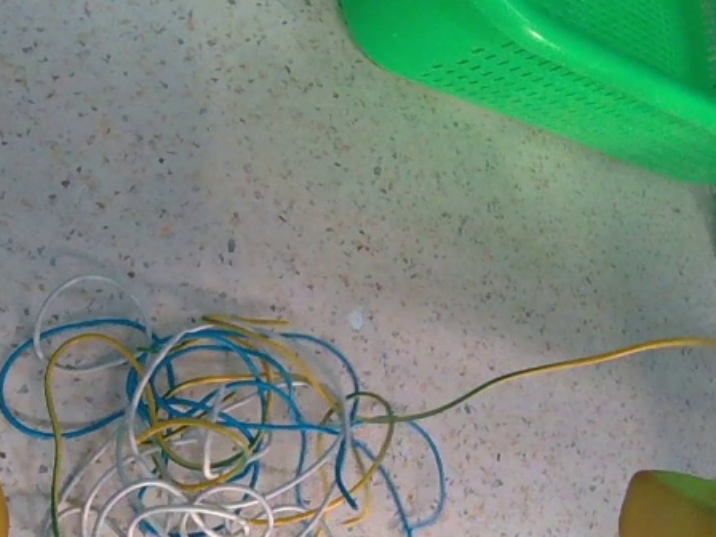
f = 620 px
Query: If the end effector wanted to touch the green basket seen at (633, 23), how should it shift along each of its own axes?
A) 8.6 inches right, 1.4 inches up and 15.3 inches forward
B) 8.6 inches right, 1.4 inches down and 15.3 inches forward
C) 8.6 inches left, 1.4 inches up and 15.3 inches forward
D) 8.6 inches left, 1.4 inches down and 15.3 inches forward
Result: A
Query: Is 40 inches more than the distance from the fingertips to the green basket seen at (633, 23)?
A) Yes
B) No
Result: A
